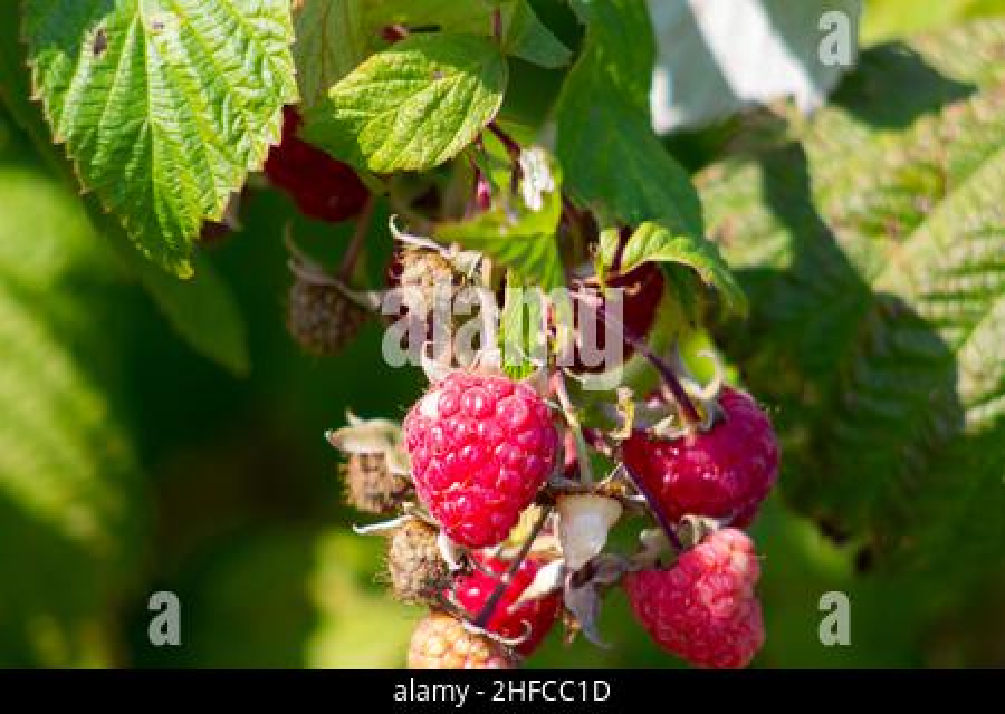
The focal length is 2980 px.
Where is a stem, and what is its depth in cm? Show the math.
Location: (510, 572)
Opposite edges: (479, 625), (550, 507)
Size in the image = √((550 − 479)² + (625 − 507)²) = 138 px
True size ≈ 1.8 cm
Distance = focal length × true size / size in the image = 2980 × 1.8 / 138 = 38.9 cm
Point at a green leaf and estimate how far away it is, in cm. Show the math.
Location: (412, 103)
Opposite edges: (313, 141), (505, 65)
Size in the image = √((505 − 313)² + (141 − 65)²) = 206 px
True size ≈ 2.6 cm
Distance = focal length × true size / size in the image = 2980 × 2.6 / 206 = 37.6 cm
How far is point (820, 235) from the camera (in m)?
0.45
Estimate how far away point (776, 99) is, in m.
0.47
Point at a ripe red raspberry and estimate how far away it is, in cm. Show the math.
Location: (479, 454)
Opposite edges: (472, 547), (485, 375)
Size in the image = √((485 − 472)² + (547 − 375)²) = 172 px
True size ≈ 2.1 cm
Distance = focal length × true size / size in the image = 2980 × 2.1 / 172 = 36.4 cm
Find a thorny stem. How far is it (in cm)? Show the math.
Location: (653, 360)
Opposite edges: (577, 293), (700, 422)
Size in the image = √((700 − 577)² + (422 − 293)²) = 178 px
True size ≈ 2.3 cm
Distance = focal length × true size / size in the image = 2980 × 2.3 / 178 = 38.5 cm
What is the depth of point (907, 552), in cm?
45.4
